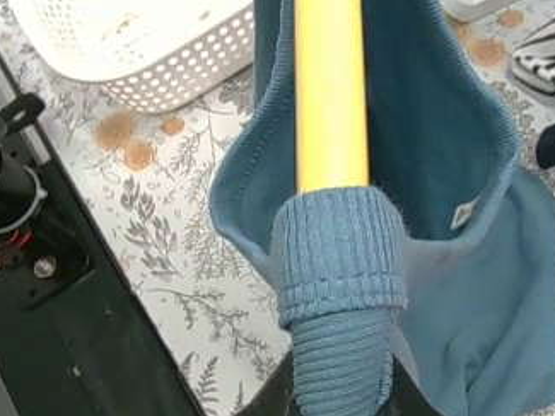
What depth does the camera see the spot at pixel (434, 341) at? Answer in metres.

Its depth is about 0.419 metres.

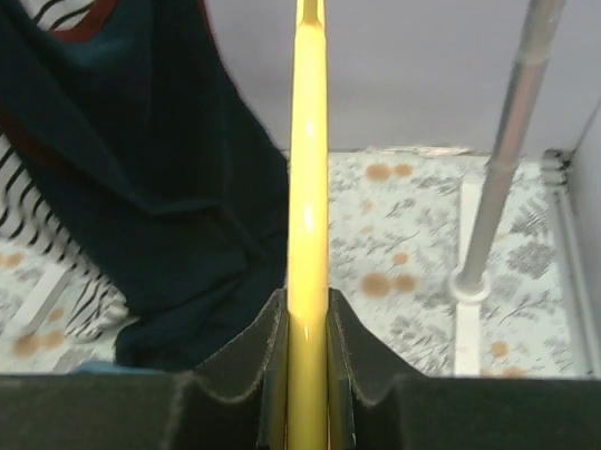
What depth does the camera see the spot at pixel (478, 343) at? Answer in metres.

Its depth is about 0.516 metres.

